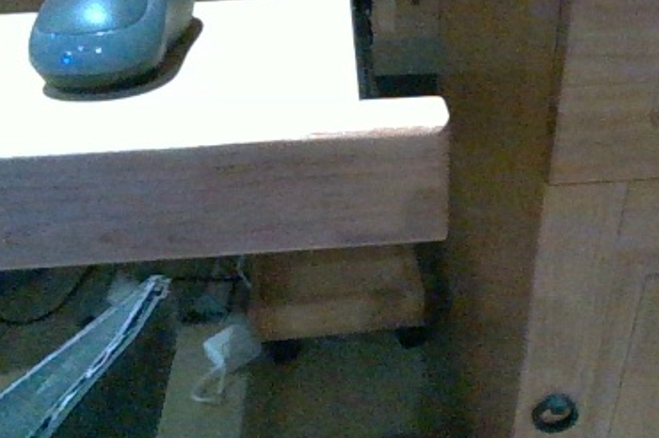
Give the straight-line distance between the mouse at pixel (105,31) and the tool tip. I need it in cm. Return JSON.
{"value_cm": 21.9}

